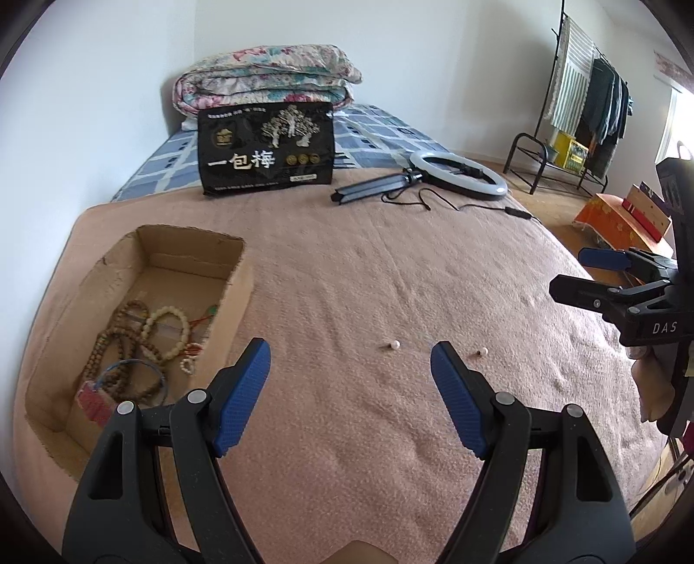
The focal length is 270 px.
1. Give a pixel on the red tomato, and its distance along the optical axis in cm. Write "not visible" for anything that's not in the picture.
not visible
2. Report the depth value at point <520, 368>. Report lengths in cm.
23.0
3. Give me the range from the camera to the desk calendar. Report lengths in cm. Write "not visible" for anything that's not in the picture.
not visible
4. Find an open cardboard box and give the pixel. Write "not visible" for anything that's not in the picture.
<234, 278>
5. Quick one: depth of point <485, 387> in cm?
7.6
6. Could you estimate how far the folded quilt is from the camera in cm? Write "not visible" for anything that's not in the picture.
77.8
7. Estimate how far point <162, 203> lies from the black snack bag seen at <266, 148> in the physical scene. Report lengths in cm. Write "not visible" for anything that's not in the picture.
21.3
